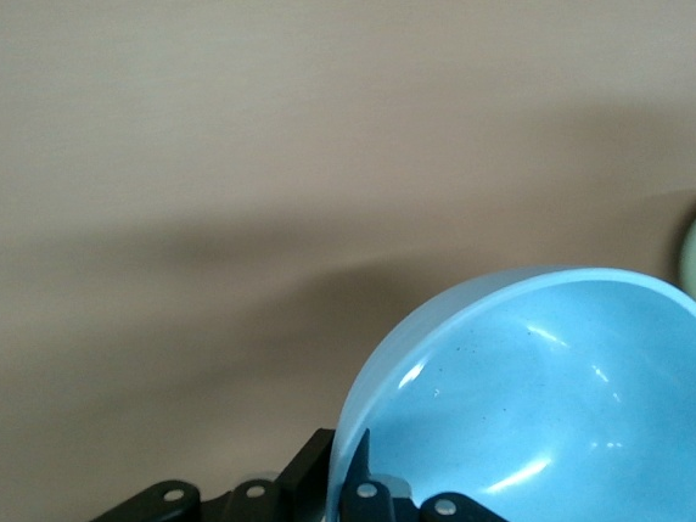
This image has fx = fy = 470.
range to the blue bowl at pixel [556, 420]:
0.16 m.
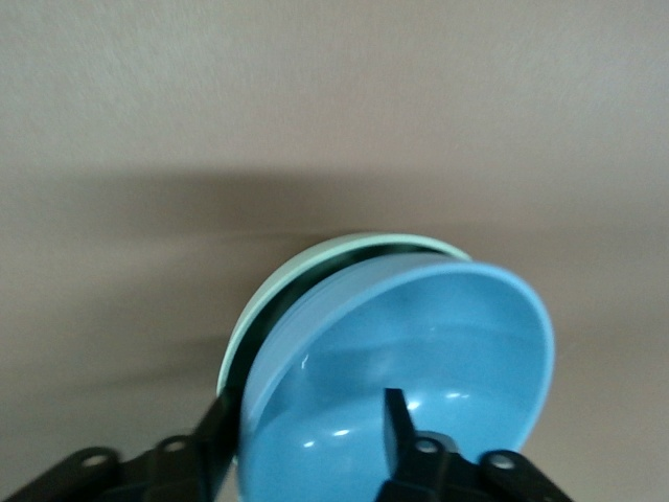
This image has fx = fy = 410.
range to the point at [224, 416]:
0.14 m.
